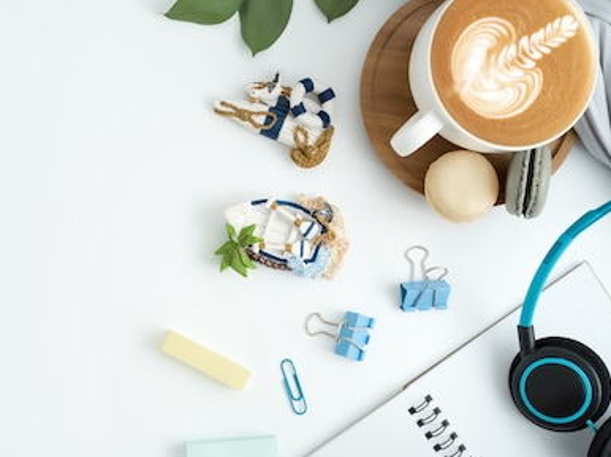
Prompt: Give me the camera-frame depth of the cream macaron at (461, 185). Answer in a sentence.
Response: The distance between the lens and the cream macaron at (461, 185) is 65.9 centimetres.

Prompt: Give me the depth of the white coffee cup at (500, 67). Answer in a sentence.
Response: The distance between the lens and the white coffee cup at (500, 67) is 64.1 centimetres.

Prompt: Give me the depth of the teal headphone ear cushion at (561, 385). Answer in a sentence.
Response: The distance between the lens and the teal headphone ear cushion at (561, 385) is 67.0 centimetres.

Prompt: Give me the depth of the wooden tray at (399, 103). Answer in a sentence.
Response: The distance between the lens and the wooden tray at (399, 103) is 68.5 centimetres.

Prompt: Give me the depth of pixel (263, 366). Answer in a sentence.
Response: The distance between the lens and pixel (263, 366) is 69.5 centimetres.

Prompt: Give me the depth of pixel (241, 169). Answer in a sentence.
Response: The distance between the lens and pixel (241, 169) is 69.9 centimetres.

